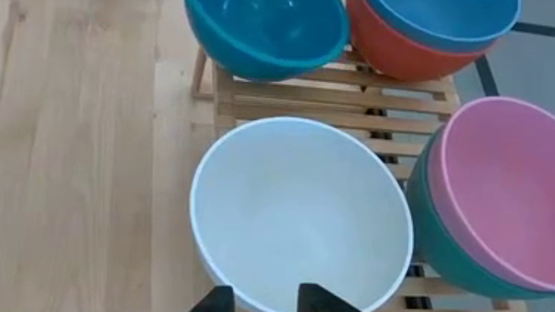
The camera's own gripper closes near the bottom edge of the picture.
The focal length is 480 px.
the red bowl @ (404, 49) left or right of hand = right
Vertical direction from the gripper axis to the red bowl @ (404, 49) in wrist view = up
